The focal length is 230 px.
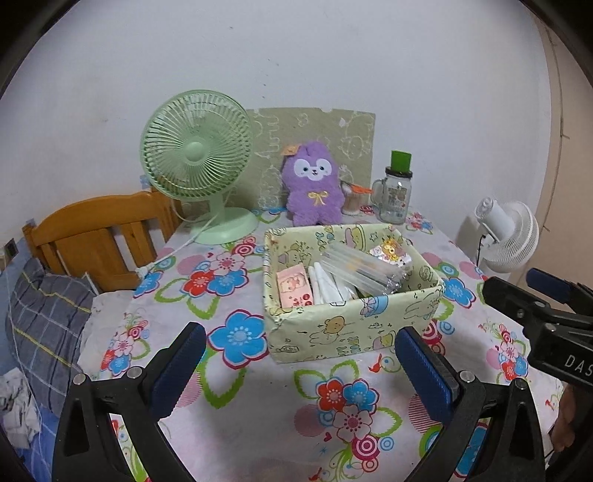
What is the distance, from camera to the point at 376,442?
6.41 inches

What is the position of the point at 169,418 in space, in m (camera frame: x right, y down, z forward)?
(-0.143, 0.176, 0.176)

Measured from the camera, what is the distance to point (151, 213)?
55.4 cm

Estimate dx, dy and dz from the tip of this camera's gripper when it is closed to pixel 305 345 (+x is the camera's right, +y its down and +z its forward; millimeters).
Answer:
(6, 51, 86)

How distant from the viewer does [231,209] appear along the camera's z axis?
0.58 meters

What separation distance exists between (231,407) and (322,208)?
433 millimetres

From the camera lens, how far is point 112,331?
35.7 cm

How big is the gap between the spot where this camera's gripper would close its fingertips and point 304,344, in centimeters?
9.9

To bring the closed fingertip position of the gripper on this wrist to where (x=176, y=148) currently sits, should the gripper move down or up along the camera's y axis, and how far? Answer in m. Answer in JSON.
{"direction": "up", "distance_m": 0.223}

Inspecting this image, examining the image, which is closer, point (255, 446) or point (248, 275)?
point (255, 446)

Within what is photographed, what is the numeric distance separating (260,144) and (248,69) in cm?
21.9

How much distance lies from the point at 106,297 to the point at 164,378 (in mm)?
637

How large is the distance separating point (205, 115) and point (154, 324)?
1.139 ft

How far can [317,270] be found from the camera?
285mm

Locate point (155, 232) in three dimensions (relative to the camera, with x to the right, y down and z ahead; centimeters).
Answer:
(-45.4, -8.5, 61.8)

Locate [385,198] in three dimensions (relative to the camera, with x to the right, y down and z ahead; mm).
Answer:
(217, -152, 529)

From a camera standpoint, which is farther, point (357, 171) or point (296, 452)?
point (357, 171)

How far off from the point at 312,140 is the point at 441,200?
0.50 m

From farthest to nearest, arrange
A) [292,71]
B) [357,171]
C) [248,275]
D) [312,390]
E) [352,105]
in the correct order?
[357,171] > [352,105] > [292,71] > [248,275] > [312,390]

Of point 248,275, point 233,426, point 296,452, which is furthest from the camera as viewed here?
point 248,275

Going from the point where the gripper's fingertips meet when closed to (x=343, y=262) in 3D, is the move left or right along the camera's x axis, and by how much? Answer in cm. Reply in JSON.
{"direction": "right", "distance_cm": 5.3}

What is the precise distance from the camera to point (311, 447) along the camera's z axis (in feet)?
0.54

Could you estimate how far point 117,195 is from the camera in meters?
0.52

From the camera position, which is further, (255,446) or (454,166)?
(454,166)

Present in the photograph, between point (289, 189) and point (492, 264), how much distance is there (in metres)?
0.74

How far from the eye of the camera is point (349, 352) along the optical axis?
0.24 m

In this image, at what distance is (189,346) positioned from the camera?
9.1 cm
